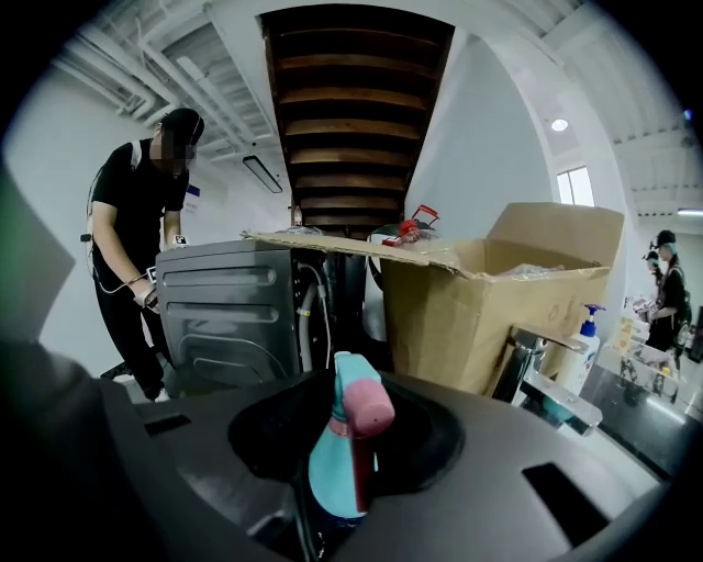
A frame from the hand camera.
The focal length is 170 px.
Estimate depth: point (364, 206). Give it in mm. No need to be exact. Digits only.
1780
Estimate the distance between the camera and point (364, 210). Give it in mm. No need to be exact. Digits only.
1885
Range to point (241, 319)? Give it in mm. No need to be exact. Digits only.
378
Can you measure point (364, 210) to point (379, 235)? Give it in mm. No need to be exact. Digits only.
953
camera to point (468, 301) distance pls
Give it in mm. No need to be exact. Digits only.
177
How far is point (364, 132) from where the picture was taken? Give it in mm. No need to be exact. Digits only.
1051
Tell me which of point (379, 235) and point (224, 180) is more distant from the lens.
point (224, 180)
